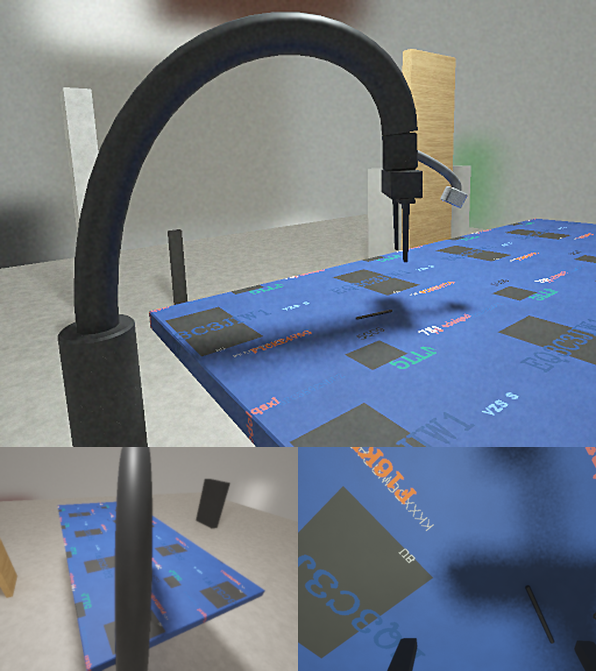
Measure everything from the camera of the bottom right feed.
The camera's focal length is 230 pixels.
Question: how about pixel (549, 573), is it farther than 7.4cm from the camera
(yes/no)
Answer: yes

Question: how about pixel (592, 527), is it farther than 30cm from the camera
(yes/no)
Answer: no

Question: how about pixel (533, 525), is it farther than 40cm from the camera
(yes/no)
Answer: no

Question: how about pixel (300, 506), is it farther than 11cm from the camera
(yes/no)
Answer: yes

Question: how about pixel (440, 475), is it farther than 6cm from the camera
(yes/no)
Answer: yes

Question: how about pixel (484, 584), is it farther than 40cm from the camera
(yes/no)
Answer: no

